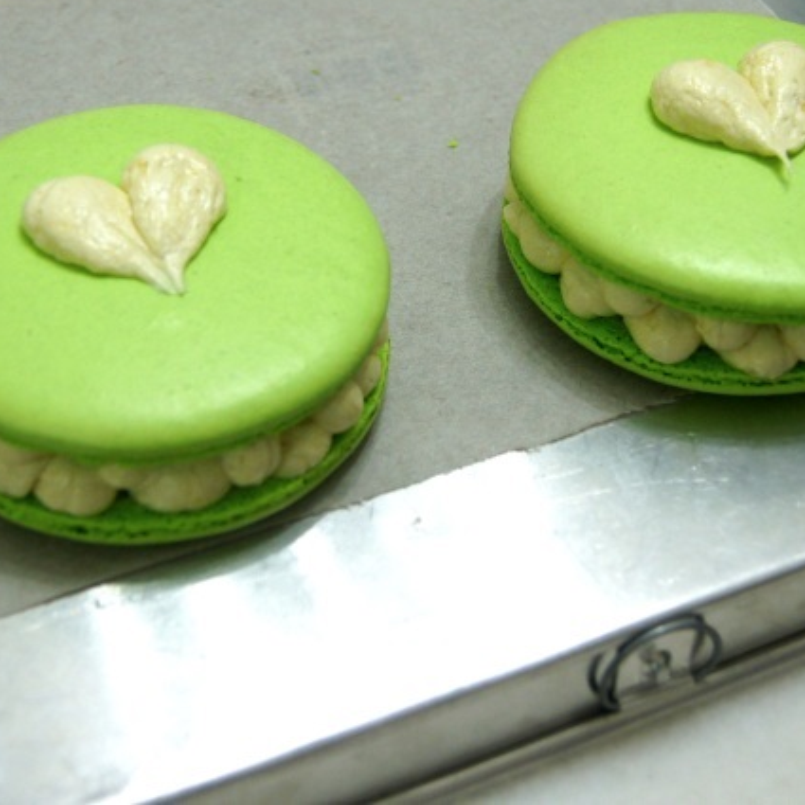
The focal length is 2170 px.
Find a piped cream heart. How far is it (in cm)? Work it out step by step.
Location: (131, 216)
Edge pixels: (25, 232), (224, 201)
Size in the image = sqrt((224 - 25)^2 + (232 - 201)^2) = 201 px
True size ≈ 4.7 cm
Depth = focal length * true size / size in the image = 2170 * 4.7 / 201 = 50.7 cm
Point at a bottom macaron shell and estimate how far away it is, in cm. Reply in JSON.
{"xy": [171, 525], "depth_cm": 49.3}
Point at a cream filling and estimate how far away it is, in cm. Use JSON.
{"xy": [139, 482], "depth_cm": 48.8}
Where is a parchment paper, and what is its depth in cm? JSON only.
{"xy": [292, 67], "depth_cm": 63.5}
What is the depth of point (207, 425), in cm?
47.5
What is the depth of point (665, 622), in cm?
49.3
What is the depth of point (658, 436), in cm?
53.2
